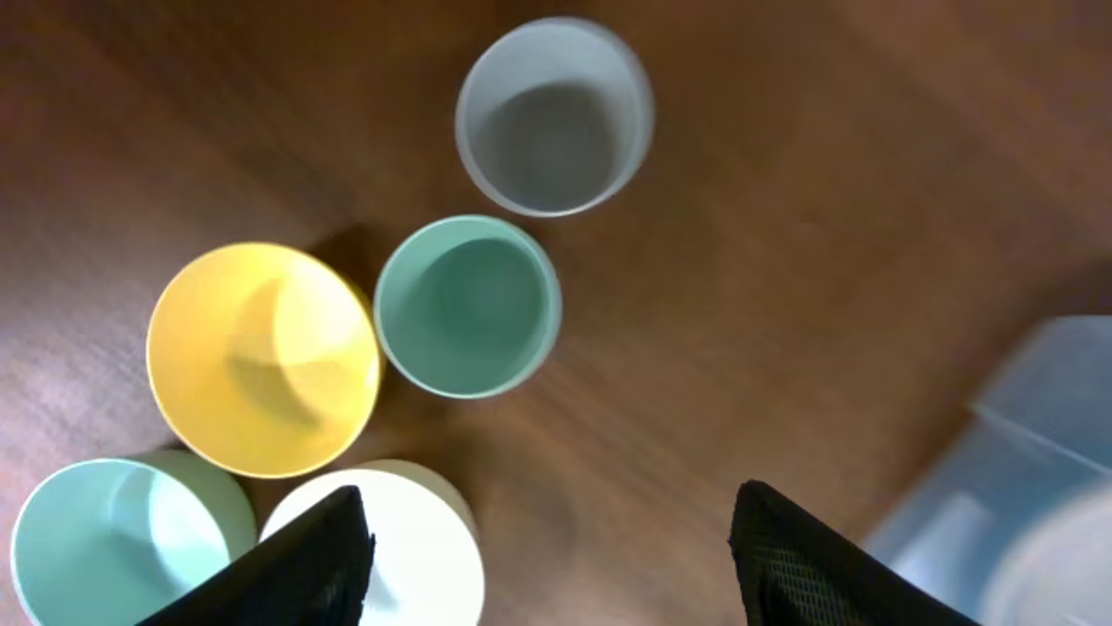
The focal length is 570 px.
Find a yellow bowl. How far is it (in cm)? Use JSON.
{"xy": [264, 362], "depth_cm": 32.7}
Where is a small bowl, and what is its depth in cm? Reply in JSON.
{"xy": [132, 524], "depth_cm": 34.1}
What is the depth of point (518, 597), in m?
0.34
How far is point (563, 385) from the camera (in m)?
0.32
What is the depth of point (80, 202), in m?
0.33
